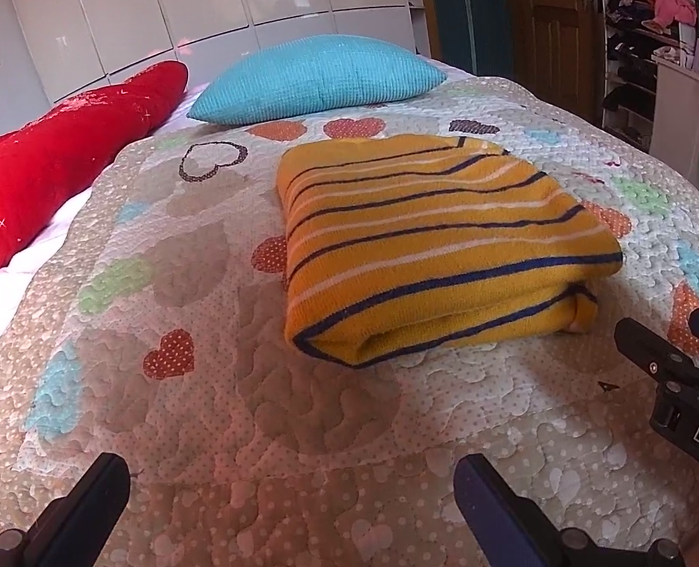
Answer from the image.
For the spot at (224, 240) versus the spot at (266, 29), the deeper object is the spot at (266, 29).
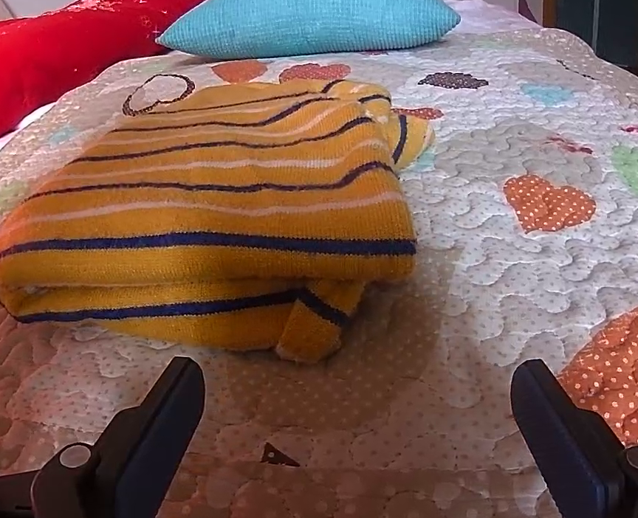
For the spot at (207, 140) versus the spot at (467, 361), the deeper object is the spot at (207, 140).
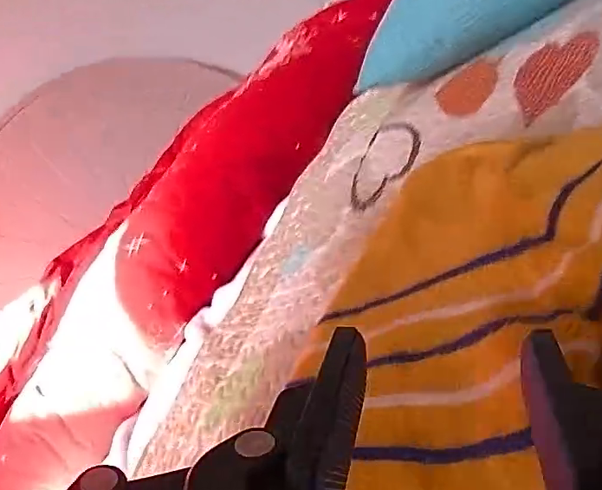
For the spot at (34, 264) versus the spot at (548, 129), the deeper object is the spot at (34, 264).
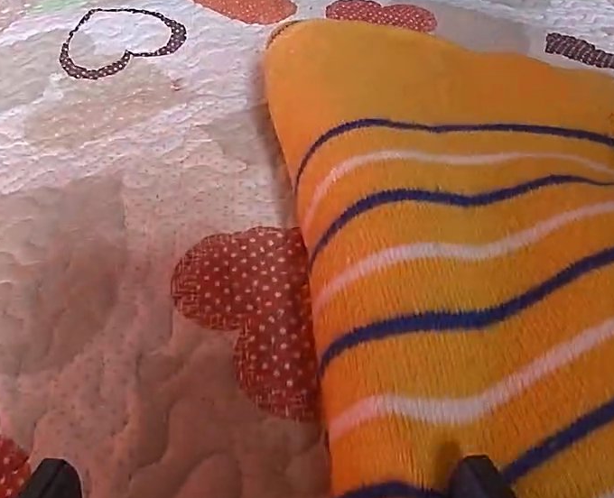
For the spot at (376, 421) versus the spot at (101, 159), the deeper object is the spot at (101, 159).
